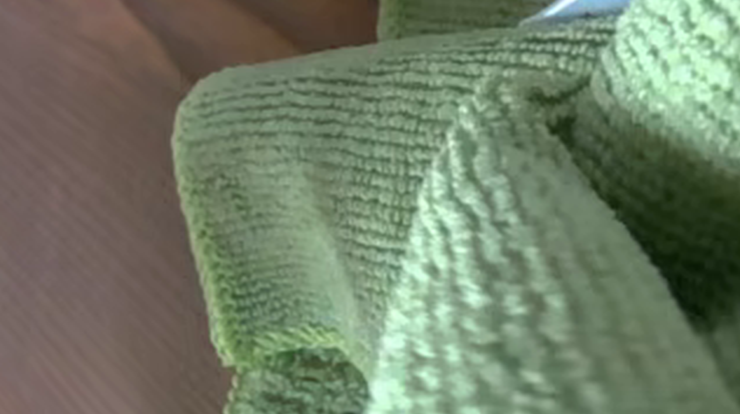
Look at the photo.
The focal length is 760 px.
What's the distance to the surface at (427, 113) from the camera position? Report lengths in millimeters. 98 millimeters.
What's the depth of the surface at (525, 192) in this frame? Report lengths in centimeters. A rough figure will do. 7 centimeters.
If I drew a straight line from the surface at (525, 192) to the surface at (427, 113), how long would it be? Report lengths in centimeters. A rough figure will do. 3 centimeters.
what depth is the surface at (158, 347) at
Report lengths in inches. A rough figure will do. 7 inches.
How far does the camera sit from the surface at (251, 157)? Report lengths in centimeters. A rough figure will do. 12 centimeters.
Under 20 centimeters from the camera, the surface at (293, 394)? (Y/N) Y.
